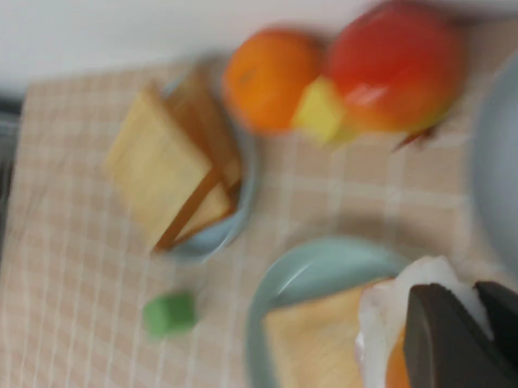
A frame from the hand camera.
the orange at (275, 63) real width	2.2 in
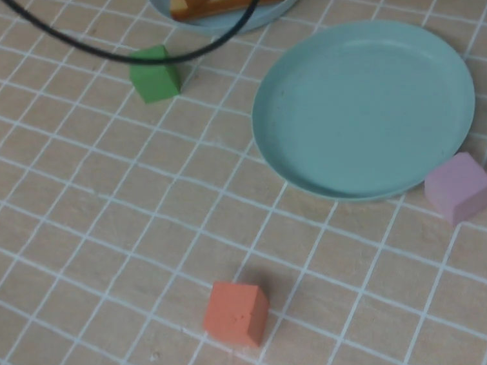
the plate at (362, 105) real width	7.4 in
